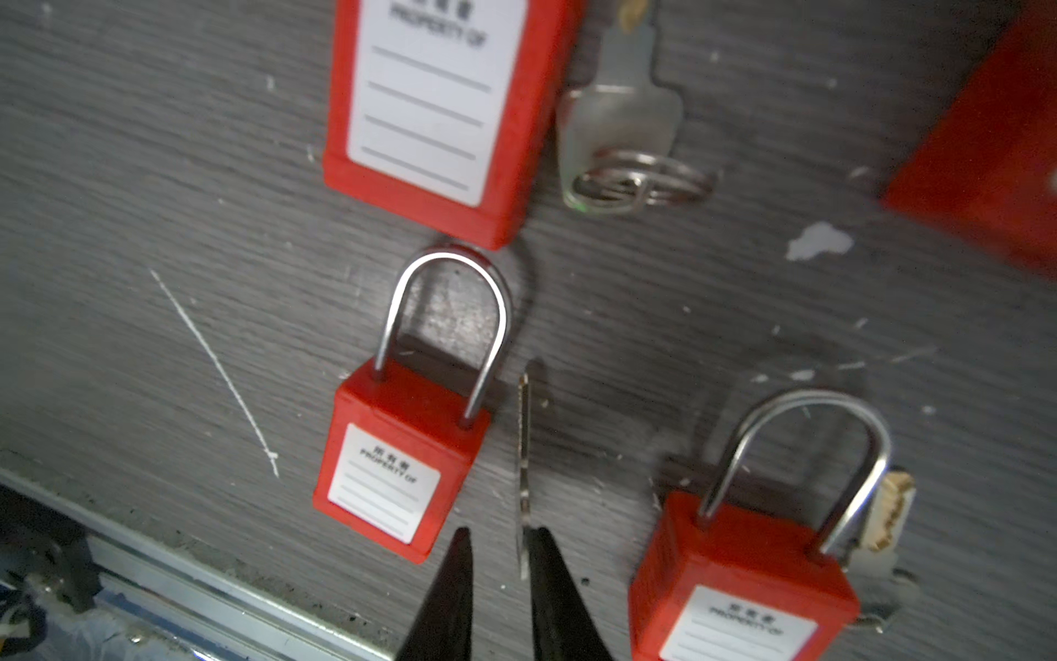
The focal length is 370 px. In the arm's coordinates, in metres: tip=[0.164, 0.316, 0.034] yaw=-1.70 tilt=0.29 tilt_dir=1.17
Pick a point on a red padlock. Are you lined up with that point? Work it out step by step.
Red padlock: pixel (405, 437)
Spot straight below the gripper: (521, 477)
Error right in the image ≈ -0.025 m
Error up in the image ≈ 0.025 m
Image right, in the arm's axes = (cos(yaw), sin(yaw)) = (cos(-1.70), sin(-1.70)) = (-0.129, -0.992)
Image up, in the arm's axes = (-sin(yaw), cos(yaw)) = (0.992, -0.129)
Move = error right × image right + error up × image up = -0.025 × (-0.129, -0.992) + 0.025 × (0.992, -0.129) = (0.028, 0.022) m
Target = tip + move = (0.164, 0.316) + (0.028, 0.022) = (0.192, 0.338) m
Distance to move = √(0.028² + 0.022²) = 0.036 m
Lined up (within 0.02 m)? 0.036 ≥ 0.02, so no
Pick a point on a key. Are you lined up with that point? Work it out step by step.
Key: pixel (622, 115)
Spot straight below the gripper: (521, 477)
Error right in the image ≈ 0.019 m
Error up in the image ≈ 0.092 m
Image right, in the arm's axes = (cos(yaw), sin(yaw)) = (cos(-1.70), sin(-1.70)) = (-0.129, -0.992)
Image up, in the arm's axes = (-sin(yaw), cos(yaw)) = (0.992, -0.129)
Move = error right × image right + error up × image up = 0.019 × (-0.129, -0.992) + 0.092 × (0.992, -0.129) = (0.089, -0.031) m
Target = tip + move = (0.164, 0.316) + (0.089, -0.031) = (0.253, 0.285) m
Distance to move = √(0.089² + (-0.031)²) = 0.094 m
Lined up (within 0.02 m)? 0.094 ≥ 0.02, so no
